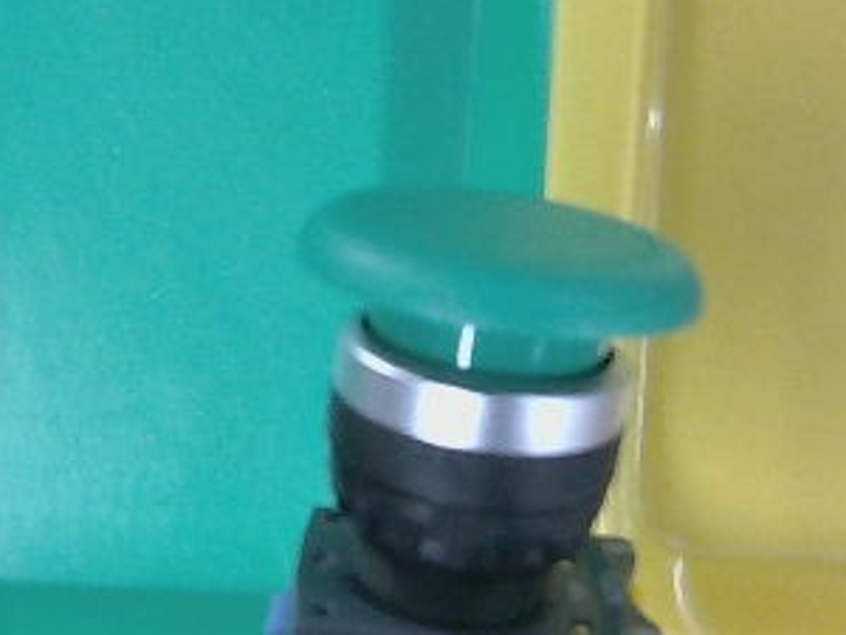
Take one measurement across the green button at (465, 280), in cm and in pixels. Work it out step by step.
True size ≈ 3.9 cm
Edge pixels: (308, 264), (698, 305)
Size in pixels = √((698 - 308)² + (305 - 264)²) = 392 px
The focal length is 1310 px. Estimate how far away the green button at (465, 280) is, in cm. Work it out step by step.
Distance = focal length · true size / size in pixels = 1310 · 3.9 / 392 = 13.0 cm
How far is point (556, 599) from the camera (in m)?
0.135
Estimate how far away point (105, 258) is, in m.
0.248
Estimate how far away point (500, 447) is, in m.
0.120
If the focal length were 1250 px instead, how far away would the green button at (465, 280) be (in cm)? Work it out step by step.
Distance = focal length · true size / size in pixels = 1250 · 3.9 / 392 = 12.4 cm
